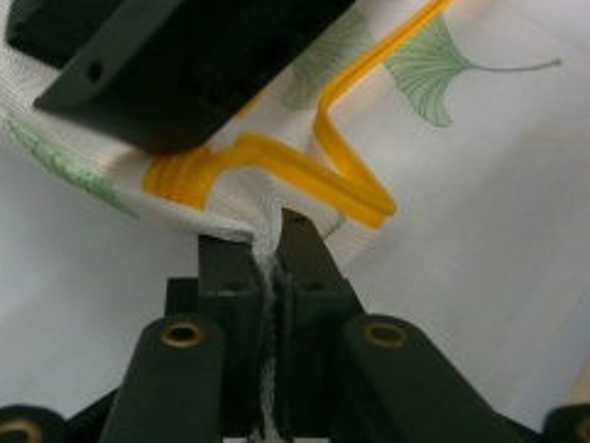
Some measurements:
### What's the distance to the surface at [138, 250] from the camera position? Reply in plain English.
12.6 centimeters or so.

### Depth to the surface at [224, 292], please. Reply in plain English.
Close to 7.6 centimeters.

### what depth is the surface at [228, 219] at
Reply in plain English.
It's 9.3 centimeters away.

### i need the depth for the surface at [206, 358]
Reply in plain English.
The surface at [206, 358] sits about 6.4 centimeters away.

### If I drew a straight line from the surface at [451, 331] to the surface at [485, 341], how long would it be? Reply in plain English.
Around 0.9 centimeters, point to point.

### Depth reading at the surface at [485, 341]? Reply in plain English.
Roughly 13.9 centimeters.

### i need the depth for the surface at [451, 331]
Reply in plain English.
13.6 centimeters from the camera.

